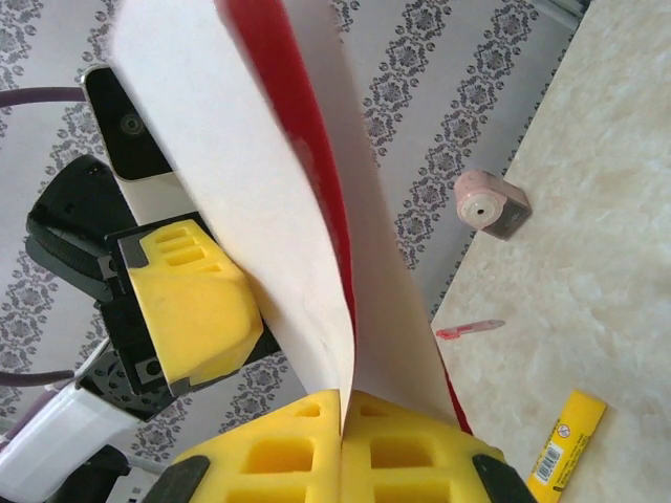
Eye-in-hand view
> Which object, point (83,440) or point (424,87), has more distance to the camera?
point (424,87)
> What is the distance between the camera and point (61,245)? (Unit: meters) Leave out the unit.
0.23
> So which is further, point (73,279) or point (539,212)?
point (539,212)
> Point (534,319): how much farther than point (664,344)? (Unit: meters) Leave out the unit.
0.14
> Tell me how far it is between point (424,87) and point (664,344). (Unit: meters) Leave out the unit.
0.51
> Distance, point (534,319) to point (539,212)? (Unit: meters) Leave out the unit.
0.14
